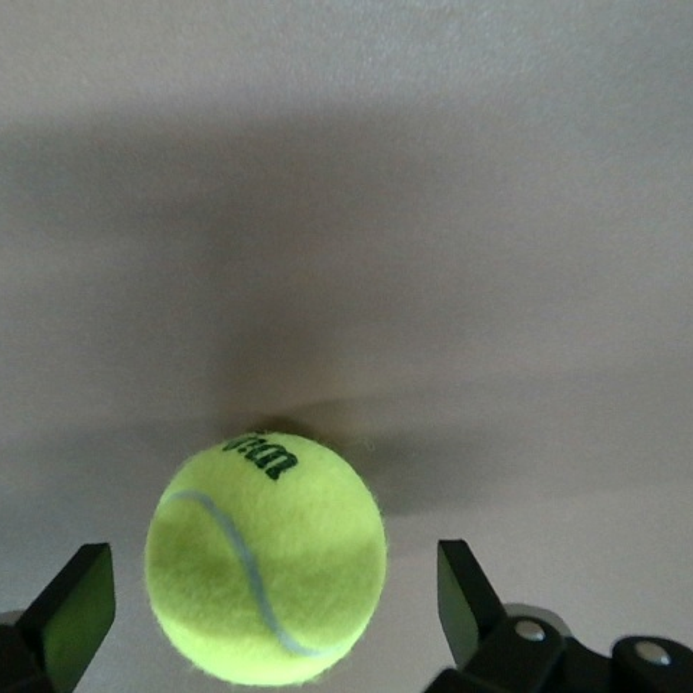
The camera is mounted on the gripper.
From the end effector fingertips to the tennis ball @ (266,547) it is 4.1 cm.
